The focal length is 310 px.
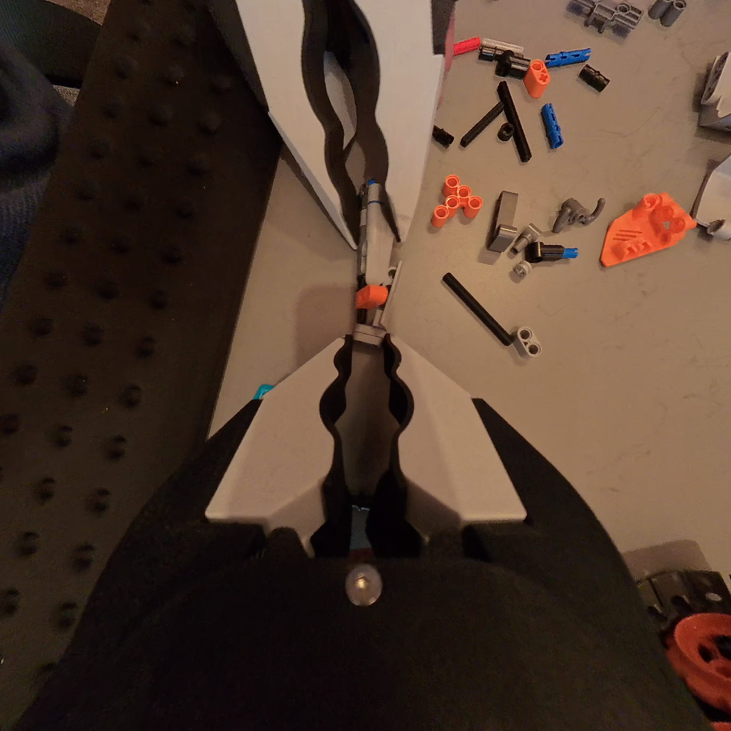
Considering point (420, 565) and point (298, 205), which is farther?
point (298, 205)

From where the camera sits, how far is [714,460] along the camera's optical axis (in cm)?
14.9

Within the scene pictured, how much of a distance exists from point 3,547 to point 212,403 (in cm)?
9.3

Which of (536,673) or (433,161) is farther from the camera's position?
(433,161)

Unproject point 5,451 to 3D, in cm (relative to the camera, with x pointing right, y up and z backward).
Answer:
(-14.9, -3.5, -13.0)

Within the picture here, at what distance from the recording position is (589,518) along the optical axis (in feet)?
0.206

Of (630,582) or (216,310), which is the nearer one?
(630,582)

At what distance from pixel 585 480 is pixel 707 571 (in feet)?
0.181

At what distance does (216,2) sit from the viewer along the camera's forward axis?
0.112m

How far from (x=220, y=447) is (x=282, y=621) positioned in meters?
0.044

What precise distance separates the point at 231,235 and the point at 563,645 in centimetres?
17.2

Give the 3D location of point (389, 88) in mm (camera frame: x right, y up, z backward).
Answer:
(8, 98, -112)

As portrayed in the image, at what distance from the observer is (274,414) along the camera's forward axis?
88mm

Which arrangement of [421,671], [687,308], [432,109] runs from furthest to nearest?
[687,308], [432,109], [421,671]

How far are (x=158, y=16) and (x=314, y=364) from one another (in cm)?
20.0

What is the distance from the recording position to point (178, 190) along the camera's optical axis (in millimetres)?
146

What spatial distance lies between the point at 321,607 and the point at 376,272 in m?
0.127

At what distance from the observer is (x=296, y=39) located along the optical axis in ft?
0.366

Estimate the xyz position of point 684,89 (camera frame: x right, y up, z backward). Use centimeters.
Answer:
(17.7, 15.4, -17.5)

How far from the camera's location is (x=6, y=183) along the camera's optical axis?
154 mm

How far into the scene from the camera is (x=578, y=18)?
0.181 meters

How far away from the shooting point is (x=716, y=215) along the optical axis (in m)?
0.162

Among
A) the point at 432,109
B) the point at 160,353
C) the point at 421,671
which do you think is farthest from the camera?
the point at 160,353
